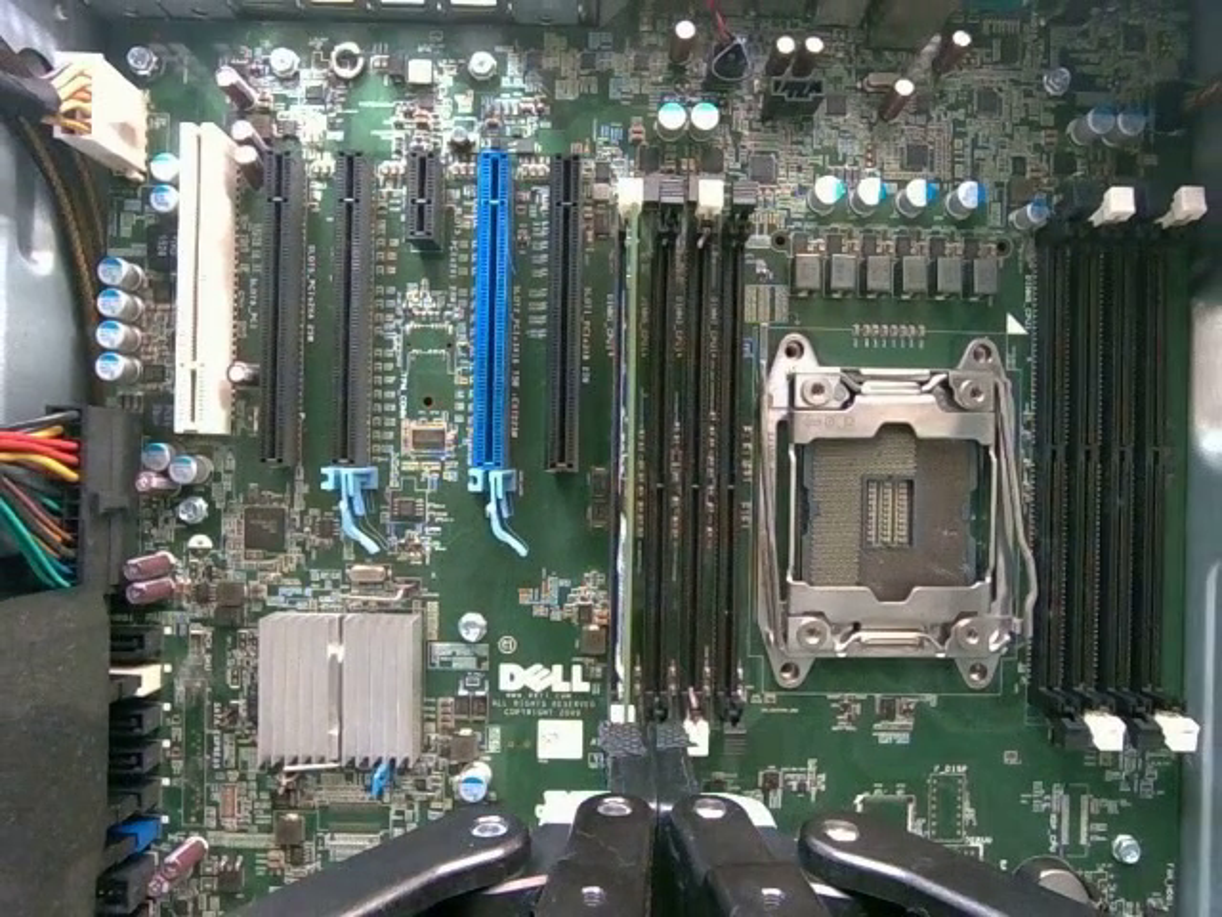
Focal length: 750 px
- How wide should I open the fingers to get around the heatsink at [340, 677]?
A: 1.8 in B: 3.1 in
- A
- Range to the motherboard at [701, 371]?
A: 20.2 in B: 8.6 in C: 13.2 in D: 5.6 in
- B
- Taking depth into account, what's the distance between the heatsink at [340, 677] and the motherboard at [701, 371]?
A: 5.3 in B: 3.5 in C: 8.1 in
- A
